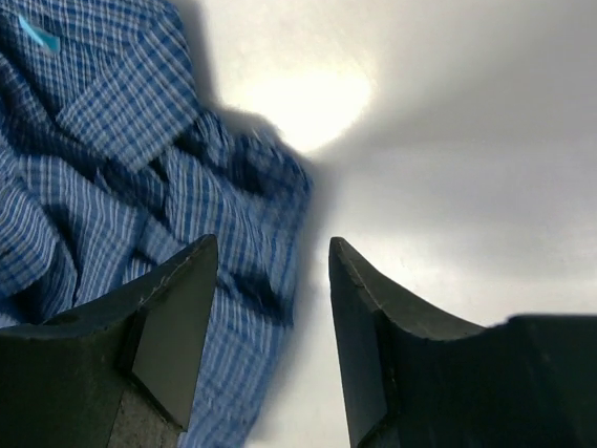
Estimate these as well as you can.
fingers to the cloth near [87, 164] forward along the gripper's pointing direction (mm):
66
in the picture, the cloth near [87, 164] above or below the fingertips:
above
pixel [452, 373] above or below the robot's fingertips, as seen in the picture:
below
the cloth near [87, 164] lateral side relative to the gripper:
left
